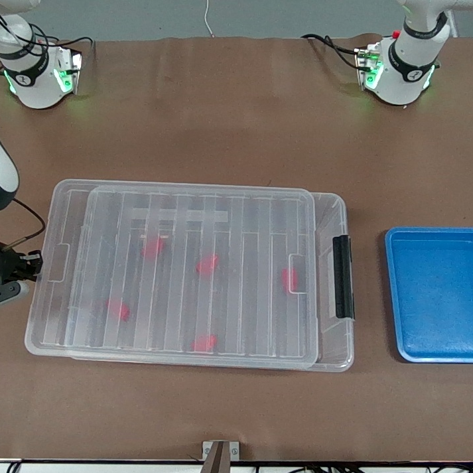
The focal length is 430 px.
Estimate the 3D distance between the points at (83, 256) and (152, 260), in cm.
15.1
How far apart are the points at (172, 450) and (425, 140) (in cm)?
107.4
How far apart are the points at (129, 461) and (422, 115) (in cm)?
122.4
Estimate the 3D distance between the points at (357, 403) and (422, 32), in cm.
91.2
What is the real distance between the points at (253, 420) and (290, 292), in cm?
32.3
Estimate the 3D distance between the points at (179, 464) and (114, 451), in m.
0.15
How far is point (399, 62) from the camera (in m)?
1.16
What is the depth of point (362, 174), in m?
1.20
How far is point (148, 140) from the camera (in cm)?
125.8
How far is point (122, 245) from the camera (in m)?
0.94
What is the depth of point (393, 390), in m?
1.00
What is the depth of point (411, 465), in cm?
96.2
